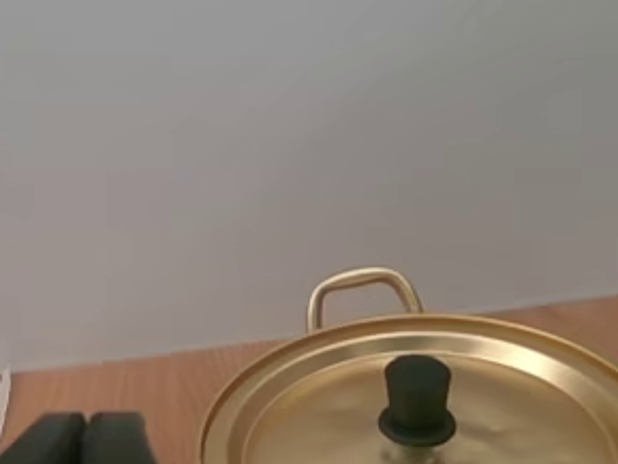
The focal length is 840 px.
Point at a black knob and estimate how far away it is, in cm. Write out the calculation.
Position in the image: (415, 420)
Edges: (416, 356), (416, 445)
Apparent size = 445 - 356 = 89 px
Actual size: about 3.3 cm
Distance = focal length * actual size / apparent size = 840 * 3.3 / 89 = 31.1 cm
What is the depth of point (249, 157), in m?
0.481
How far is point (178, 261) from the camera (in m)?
0.510
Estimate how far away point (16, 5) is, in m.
0.443
